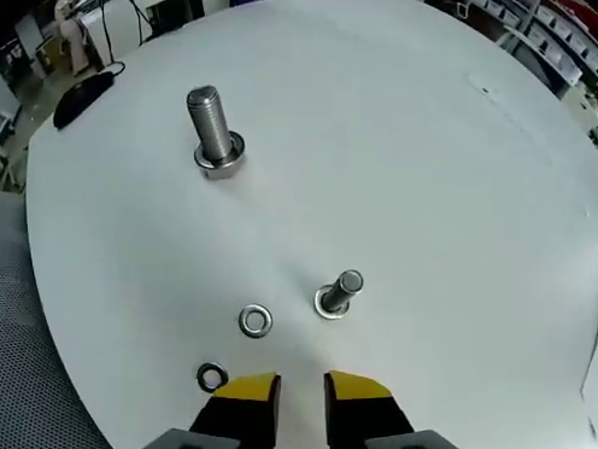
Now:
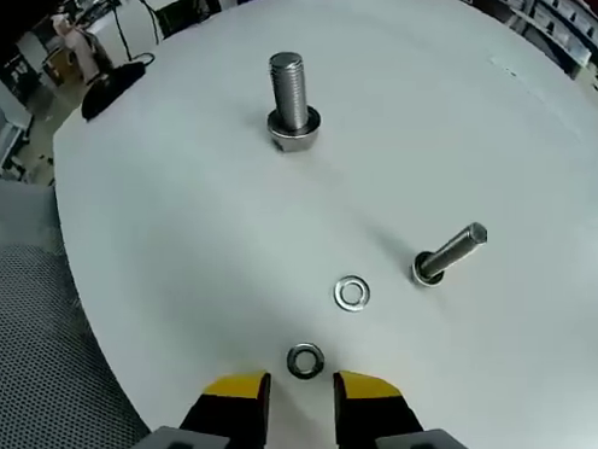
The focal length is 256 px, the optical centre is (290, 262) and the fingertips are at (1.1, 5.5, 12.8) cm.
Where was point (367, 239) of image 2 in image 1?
[276, 270]
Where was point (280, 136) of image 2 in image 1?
[204, 166]
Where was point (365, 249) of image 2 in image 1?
[273, 279]
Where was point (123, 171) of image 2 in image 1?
[79, 189]
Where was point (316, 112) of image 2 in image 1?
[241, 138]
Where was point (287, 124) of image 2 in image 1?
[210, 155]
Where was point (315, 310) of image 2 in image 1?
[224, 333]
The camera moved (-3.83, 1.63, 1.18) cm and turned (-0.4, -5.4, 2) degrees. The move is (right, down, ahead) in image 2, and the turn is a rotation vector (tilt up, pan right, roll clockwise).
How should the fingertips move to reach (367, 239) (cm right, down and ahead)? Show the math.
Same point in image 1: (276, 270)
Lens distortion: small
Corrected for the turn = (276, 270) rotated by (0.4, 5.4, -2) degrees = (300, 268)
Parallax in x = 300 − 367 = -67 px
Pixels from centre = 300 − 290 = 10 px
Depth = (focal length × move right − pixels from centre × move ahead) ÷ parallax = (256 × (-3.83) − 10 × 1.18) ÷ (-67) = (-980.48 − 11.8) ÷ (-67) = -992.28 ÷ (-67) = 14.8 cm
Right of the camera ≈ 4.6 cm
Down from the camera ≈ -1.4 cm
From the fingertips = (right, down, depth) − fingertips = (4.6, -1.4, 14.8) − (1.1, 5.5, 12.8) = (3.5, -6.9, 2.0) cm
Between the fingers? no
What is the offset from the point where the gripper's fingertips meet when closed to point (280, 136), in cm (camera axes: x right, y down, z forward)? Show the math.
Same point in image 1: (204, 166)
Lens distortion: too large to triangulate
Depth by eye ≈ 15.0 cm
Right of the camera ≈ -0.7 cm
Down from the camera ≈ -8.1 cm
From the fingertips = (right, down, depth) − fingertips = (-0.7, -8.1, 15.0) − (1.1, 5.5, 12.8) = (-1.8, -13.6, 2.2) cm
Between the fingers? no
